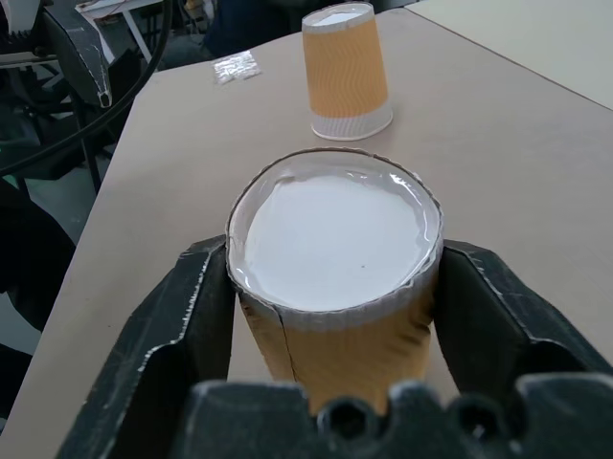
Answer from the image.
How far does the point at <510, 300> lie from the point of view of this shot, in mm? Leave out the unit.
65
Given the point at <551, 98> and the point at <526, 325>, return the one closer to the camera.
point at <526, 325>
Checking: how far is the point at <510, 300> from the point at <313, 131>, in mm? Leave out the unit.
283
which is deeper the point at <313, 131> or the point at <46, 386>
point at <313, 131>
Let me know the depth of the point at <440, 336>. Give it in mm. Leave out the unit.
92
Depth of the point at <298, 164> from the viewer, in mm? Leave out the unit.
112
